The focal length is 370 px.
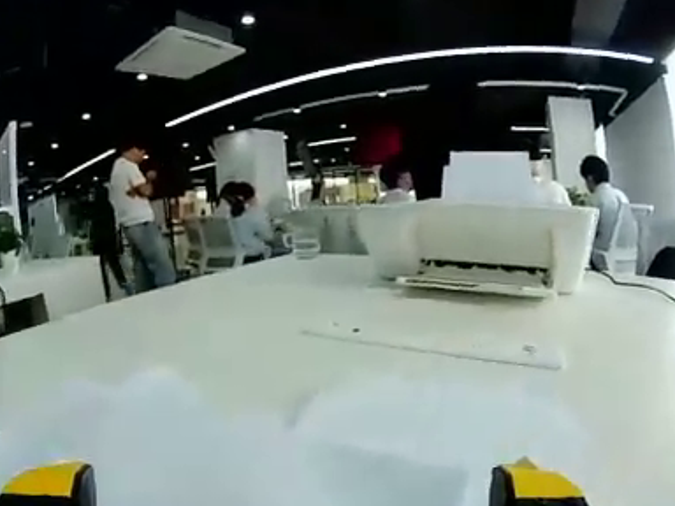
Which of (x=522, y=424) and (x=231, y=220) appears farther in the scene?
(x=231, y=220)

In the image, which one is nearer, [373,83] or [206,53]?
[206,53]

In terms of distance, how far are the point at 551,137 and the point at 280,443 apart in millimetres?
5851

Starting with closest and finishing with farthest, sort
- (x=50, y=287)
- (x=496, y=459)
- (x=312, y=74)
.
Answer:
(x=496, y=459)
(x=50, y=287)
(x=312, y=74)

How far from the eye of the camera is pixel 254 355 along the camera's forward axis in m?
0.36

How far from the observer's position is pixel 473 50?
3.47 m

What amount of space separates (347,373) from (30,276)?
1.89 m

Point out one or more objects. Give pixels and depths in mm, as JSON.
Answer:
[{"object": "white printer", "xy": [484, 238], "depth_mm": 614}, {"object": "flat white bar", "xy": [433, 343], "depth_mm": 373}]

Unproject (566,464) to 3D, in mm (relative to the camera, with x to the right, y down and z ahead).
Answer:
(144, 118, 162)

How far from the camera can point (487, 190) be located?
83.7cm

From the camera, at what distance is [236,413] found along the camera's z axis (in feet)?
0.81

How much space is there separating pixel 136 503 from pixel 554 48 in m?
4.50

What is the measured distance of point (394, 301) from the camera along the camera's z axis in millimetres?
552

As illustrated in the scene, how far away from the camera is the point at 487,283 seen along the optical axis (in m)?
0.54

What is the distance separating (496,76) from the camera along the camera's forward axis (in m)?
4.35

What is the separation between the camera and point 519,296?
54.7 cm

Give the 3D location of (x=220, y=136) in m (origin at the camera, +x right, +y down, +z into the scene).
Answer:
(-1.805, -1.919, 5.496)

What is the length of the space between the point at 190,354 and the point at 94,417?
146 mm
